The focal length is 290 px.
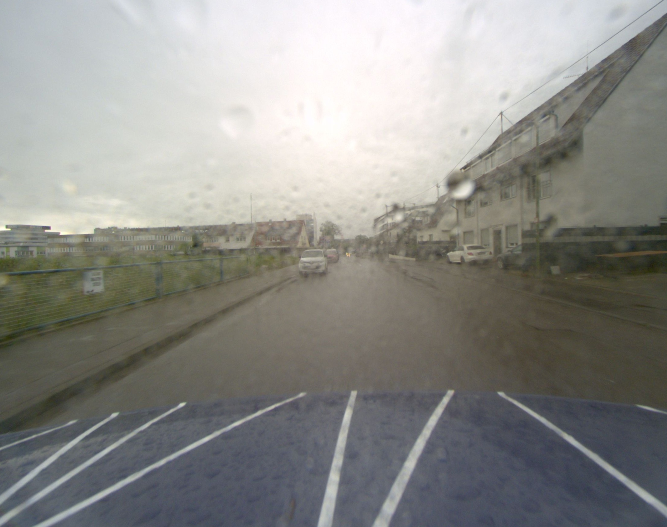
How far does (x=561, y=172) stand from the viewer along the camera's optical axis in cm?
1368

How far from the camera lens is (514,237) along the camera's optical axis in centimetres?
1846

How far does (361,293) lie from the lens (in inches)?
393

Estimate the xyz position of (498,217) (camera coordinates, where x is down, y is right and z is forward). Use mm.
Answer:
(-3384, 12195, 20088)

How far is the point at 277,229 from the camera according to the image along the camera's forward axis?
68.6 m

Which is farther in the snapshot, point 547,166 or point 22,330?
point 547,166

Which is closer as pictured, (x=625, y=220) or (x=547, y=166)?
(x=625, y=220)

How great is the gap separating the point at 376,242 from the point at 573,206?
52.1 meters

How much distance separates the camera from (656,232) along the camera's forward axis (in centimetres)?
1217

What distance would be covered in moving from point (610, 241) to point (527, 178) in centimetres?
747

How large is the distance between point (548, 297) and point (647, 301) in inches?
148

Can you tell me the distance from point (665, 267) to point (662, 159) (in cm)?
592

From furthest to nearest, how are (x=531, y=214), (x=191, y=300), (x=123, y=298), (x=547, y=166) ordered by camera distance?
1. (x=531, y=214)
2. (x=547, y=166)
3. (x=191, y=300)
4. (x=123, y=298)

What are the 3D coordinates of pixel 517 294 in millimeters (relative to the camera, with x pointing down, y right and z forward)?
(999, 5942, 8852)

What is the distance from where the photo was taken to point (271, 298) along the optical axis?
398 inches

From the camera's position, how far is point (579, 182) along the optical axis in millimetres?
12595

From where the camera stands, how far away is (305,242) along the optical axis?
227ft

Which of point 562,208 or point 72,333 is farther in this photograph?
point 562,208

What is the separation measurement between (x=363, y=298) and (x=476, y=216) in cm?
1920

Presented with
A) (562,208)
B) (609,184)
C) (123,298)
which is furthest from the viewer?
(562,208)

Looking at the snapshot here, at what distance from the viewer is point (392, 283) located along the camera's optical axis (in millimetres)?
12538

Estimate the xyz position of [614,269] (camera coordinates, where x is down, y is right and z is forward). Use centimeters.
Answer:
(26, 1110, 1050)

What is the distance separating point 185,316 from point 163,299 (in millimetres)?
2357
